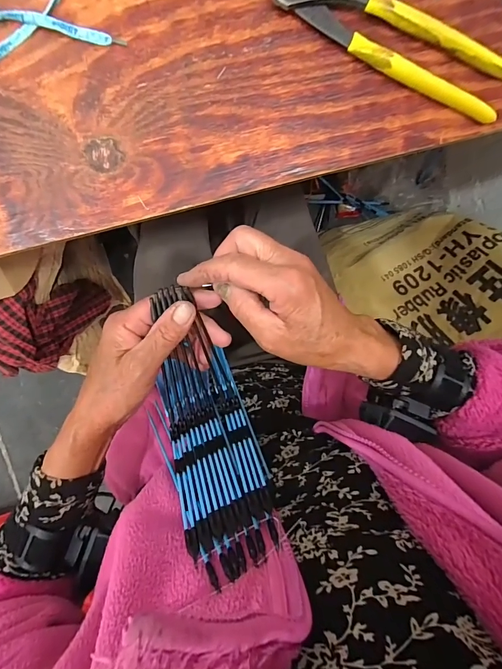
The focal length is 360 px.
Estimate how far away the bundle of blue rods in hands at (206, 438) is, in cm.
26.2
